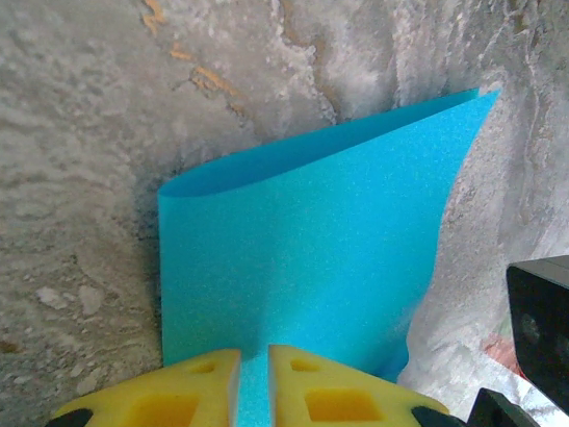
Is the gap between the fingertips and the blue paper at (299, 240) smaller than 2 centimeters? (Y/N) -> N
